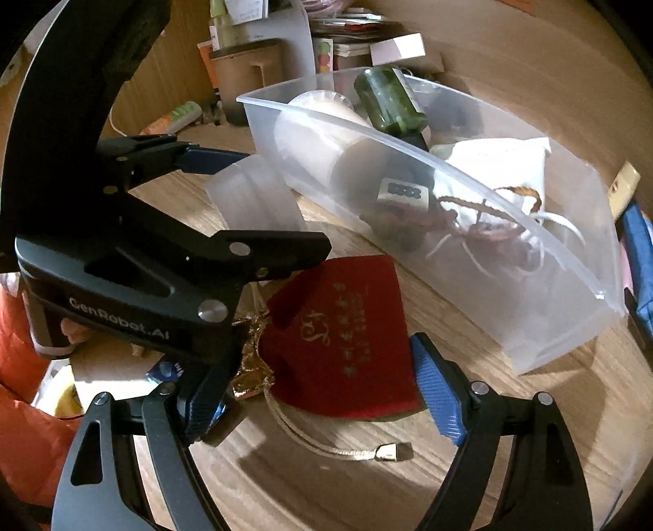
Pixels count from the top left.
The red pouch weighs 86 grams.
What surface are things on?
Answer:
A light wood-grain tabletop
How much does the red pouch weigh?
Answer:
The red pouch weighs 86 grams.
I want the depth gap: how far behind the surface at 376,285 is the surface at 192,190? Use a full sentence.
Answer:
Relative to the camera, the surface at 192,190 is deeper than the surface at 376,285 by 0.087 m.
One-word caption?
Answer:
Grippers
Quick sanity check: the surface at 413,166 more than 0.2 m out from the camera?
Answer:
No
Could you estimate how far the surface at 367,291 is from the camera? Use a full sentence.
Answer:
Measured from the camera, the surface at 367,291 is 0.113 m away.
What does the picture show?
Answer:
Black robot grippers reach over a table with a drawstring pouch and a clear plastic bin holding a bottle and other small items.
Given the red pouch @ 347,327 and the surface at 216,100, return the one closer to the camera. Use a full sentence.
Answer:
The nearer to the camera, of the red pouch @ 347,327 and the surface at 216,100, is the red pouch @ 347,327.
